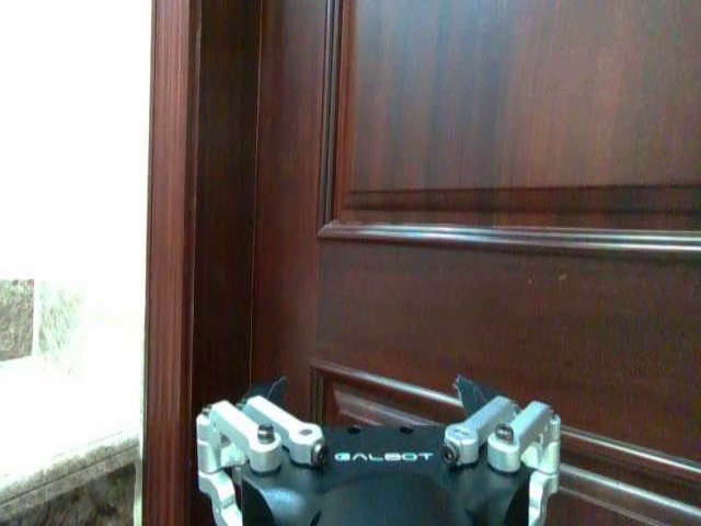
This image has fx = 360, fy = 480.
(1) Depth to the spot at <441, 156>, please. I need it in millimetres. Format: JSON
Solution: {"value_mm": 400}
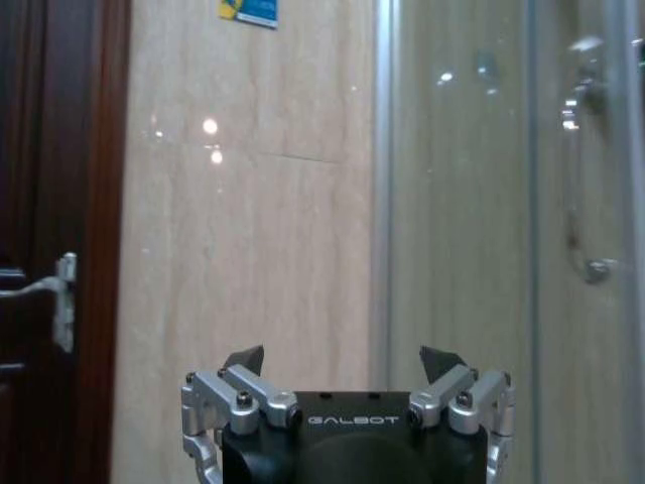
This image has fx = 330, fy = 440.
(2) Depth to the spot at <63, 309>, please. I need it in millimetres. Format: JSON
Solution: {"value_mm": 674}
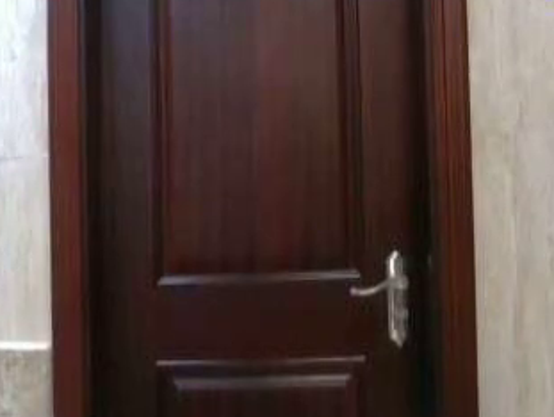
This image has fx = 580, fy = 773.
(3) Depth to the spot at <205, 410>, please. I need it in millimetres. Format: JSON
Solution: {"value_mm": 1218}
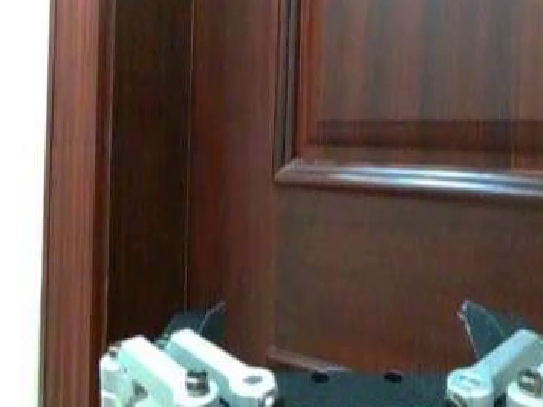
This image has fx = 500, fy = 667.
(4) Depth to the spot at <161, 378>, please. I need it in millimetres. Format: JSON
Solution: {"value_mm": 145}
